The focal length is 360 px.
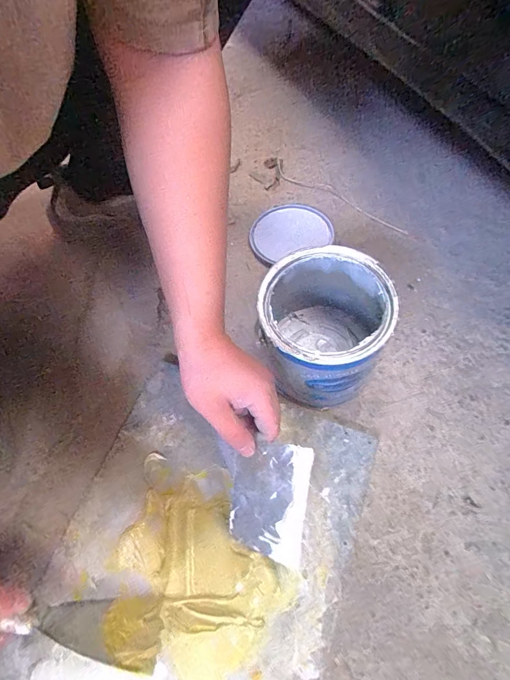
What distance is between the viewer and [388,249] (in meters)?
0.637

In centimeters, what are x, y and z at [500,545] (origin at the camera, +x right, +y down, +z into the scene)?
(28.8, 24.2, 43.1)

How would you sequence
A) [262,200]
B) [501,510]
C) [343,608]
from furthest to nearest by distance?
[262,200] > [501,510] > [343,608]

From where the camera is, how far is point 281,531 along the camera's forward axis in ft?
1.180

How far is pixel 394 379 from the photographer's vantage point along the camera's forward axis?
533 mm

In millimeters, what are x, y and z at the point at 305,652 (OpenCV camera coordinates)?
(52, 326, 377)

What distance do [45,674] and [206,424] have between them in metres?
0.303

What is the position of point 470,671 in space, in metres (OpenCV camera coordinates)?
(0.223, 0.344, 0.379)

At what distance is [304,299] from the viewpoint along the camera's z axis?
555mm

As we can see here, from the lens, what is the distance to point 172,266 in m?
0.327

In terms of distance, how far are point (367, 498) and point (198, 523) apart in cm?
20.9

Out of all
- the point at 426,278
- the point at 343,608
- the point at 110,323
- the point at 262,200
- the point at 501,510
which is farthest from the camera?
the point at 262,200

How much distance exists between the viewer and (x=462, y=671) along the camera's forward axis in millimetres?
378

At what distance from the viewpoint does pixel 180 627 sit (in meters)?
0.381

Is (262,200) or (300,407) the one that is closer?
(300,407)

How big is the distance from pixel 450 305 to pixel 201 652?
0.575m

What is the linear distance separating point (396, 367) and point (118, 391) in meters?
0.409

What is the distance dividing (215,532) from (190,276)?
0.302m

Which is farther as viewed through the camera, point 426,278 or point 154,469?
point 426,278

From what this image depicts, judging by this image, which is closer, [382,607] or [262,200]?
[382,607]

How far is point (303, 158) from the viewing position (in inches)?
30.56

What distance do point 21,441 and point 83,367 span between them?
12.4 cm

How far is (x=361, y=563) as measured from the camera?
424mm
